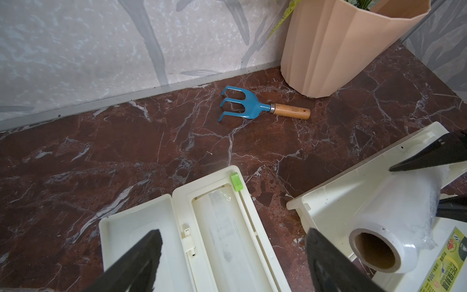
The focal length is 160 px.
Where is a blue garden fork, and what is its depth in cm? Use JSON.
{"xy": [253, 106], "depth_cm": 34.3}
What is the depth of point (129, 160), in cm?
29.0
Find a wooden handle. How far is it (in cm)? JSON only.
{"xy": [282, 110], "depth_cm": 34.7}
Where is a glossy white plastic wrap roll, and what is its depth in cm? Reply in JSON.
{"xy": [391, 224], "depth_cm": 14.7}
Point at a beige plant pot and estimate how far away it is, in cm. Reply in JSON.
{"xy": [338, 35], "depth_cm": 25.7}
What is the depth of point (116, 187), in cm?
27.1
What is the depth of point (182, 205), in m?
0.20
